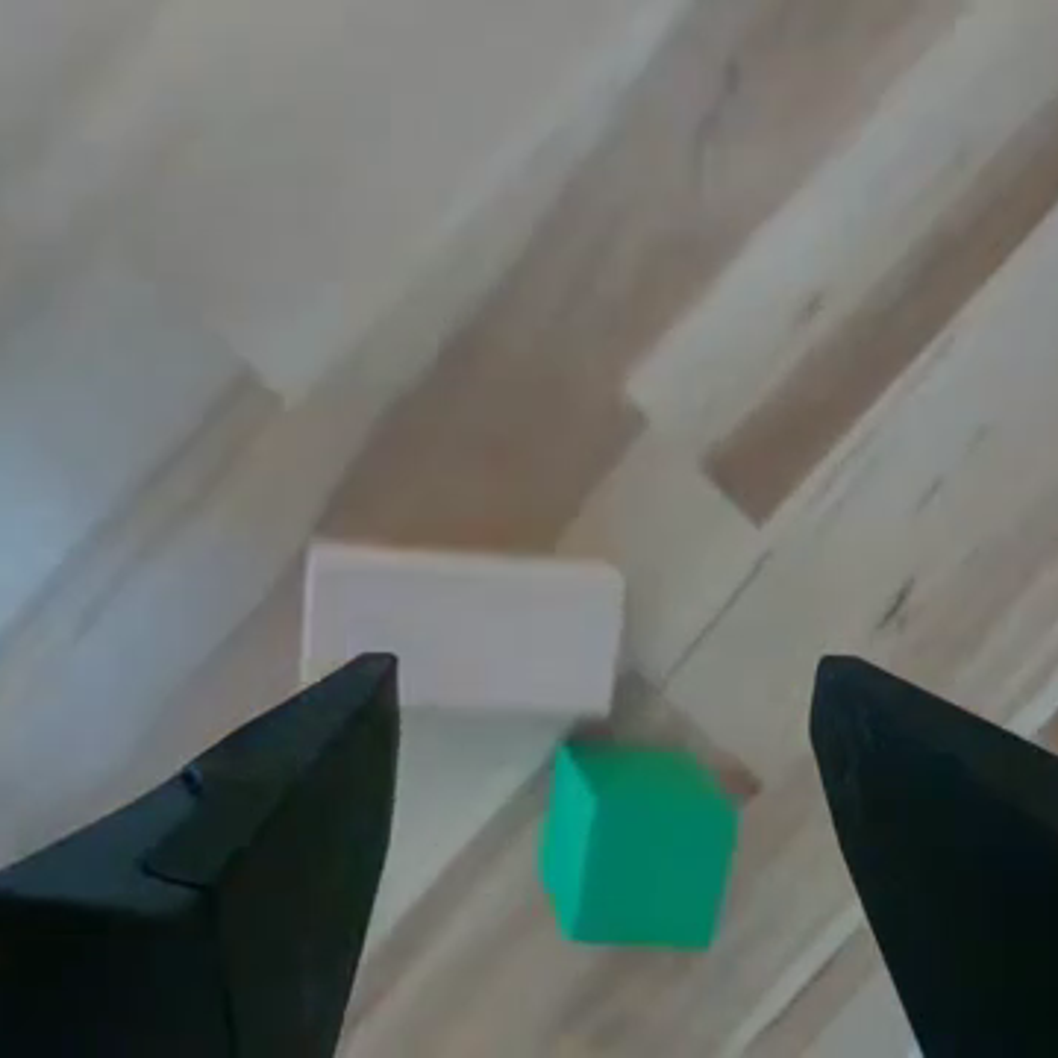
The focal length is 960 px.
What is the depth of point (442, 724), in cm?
20.1
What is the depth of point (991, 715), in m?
0.225
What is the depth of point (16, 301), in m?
0.173
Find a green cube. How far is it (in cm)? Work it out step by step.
Pixel: (645, 821)
Edges: (631, 946), (646, 749)
Size in pixels = √((646 − 631)² + (946 − 749)²) = 198 px
Actual size ≈ 3.9 cm
Depth = focal length × actual size ÷ size in pixels = 960 × 3.9 ÷ 198 = 18.9 cm
